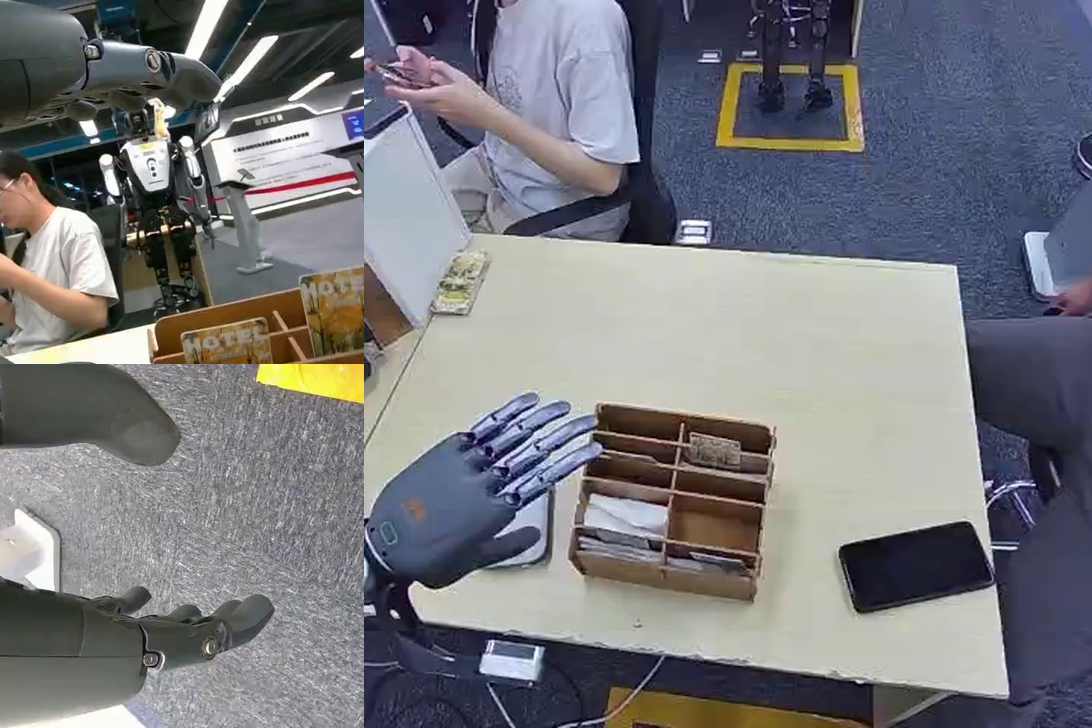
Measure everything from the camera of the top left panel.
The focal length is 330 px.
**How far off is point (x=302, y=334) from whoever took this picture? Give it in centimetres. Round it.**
Looks like 23 cm.

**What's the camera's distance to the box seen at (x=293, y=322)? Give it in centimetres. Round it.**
25 cm, roughly.

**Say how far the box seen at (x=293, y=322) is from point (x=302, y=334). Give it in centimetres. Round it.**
Approximately 2 cm.

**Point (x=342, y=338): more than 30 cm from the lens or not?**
nope

